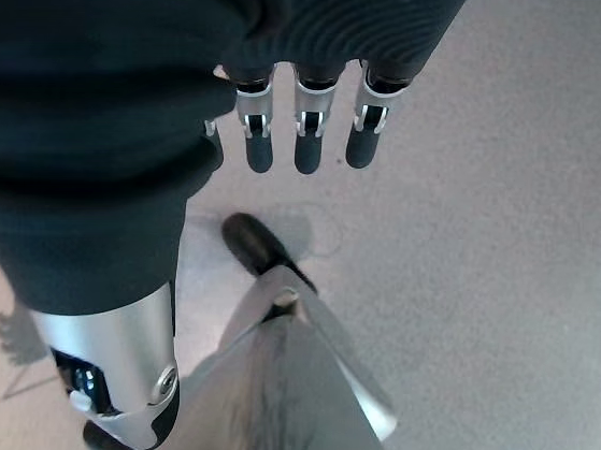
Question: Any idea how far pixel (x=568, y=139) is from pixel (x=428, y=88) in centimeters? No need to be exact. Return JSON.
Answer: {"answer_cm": 24}

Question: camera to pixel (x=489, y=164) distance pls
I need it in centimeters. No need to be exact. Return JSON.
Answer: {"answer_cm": 58}

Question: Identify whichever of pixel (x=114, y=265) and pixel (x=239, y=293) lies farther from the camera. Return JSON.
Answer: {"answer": "pixel (x=239, y=293)"}

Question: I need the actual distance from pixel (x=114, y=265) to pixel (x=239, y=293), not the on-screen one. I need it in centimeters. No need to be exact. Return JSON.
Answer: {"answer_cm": 49}

